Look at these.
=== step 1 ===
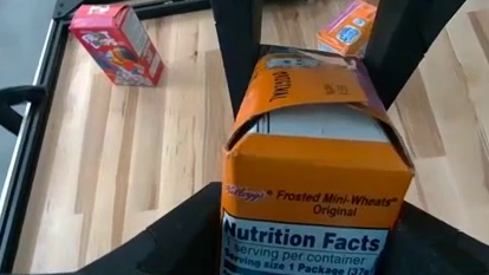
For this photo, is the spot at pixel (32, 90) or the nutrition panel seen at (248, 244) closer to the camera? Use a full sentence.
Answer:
Of the spot at pixel (32, 90) and the nutrition panel seen at (248, 244), the shallower in depth is the nutrition panel seen at (248, 244).
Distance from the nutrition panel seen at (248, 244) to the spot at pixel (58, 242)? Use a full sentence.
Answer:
A straight line from the spot at pixel (58, 242) to the nutrition panel seen at (248, 244) would be 48.2 centimetres long.
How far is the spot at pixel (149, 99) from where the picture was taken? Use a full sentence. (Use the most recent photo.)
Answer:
The camera depth at the spot at pixel (149, 99) is 56.9 centimetres.
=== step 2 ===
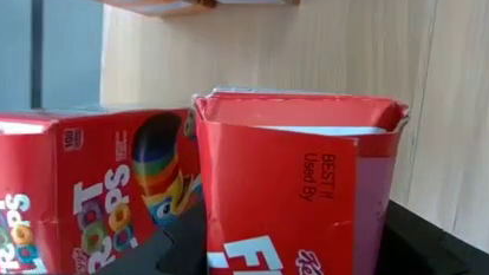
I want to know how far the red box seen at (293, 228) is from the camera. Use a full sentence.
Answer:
In this image, the depth of the red box seen at (293, 228) is roughly 6.3 centimetres.
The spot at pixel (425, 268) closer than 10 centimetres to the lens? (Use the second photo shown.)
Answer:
yes
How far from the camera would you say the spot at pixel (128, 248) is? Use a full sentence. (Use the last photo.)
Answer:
From where the picture was taken, the spot at pixel (128, 248) is about 14.5 centimetres away.
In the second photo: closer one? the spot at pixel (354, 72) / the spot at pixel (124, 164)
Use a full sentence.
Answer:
Comparing the spot at pixel (354, 72) and the spot at pixel (124, 164), the smaller distance from the camera belongs to the spot at pixel (124, 164).
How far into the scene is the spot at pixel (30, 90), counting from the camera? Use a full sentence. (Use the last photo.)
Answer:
The camera depth at the spot at pixel (30, 90) is 175.3 centimetres.
